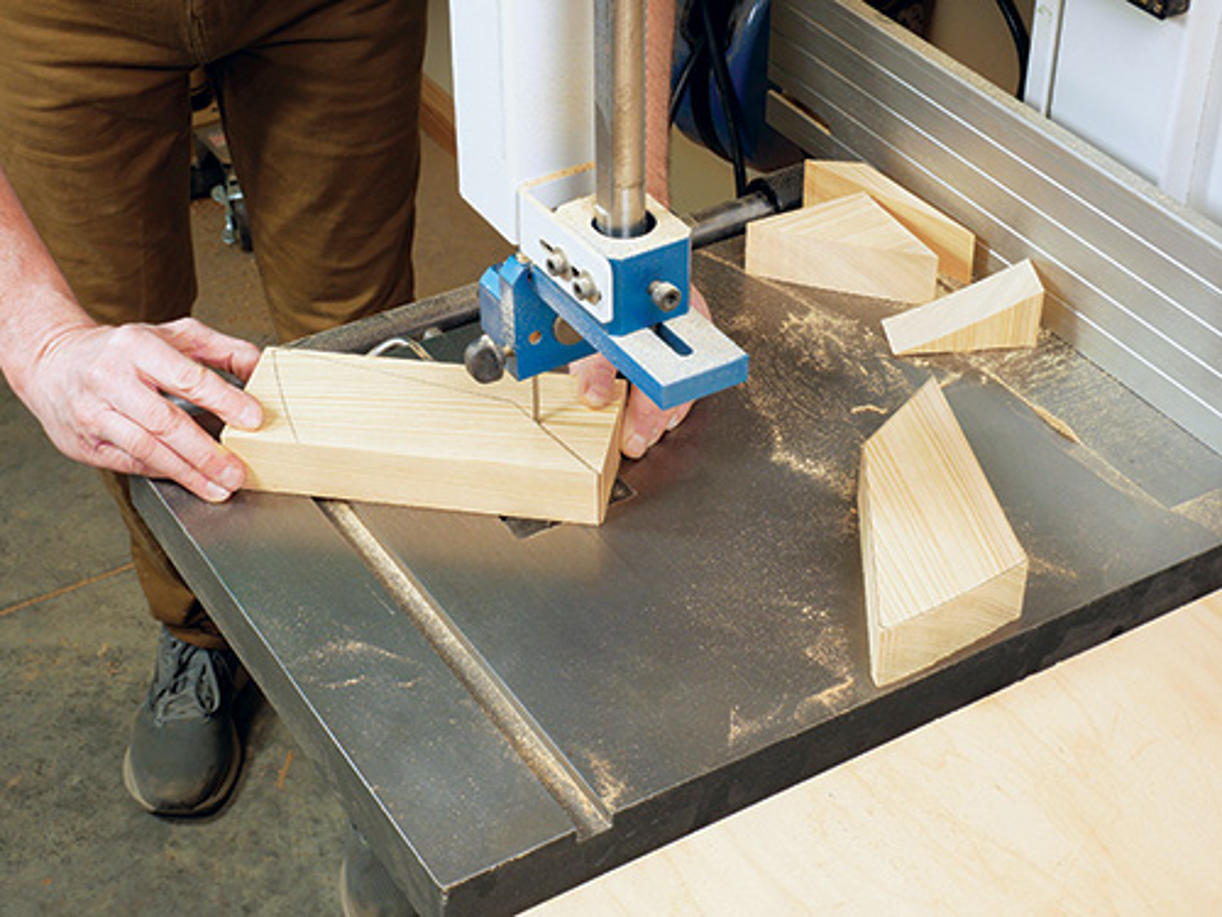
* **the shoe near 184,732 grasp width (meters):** 0.10
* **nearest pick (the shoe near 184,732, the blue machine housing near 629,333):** blue machine housing
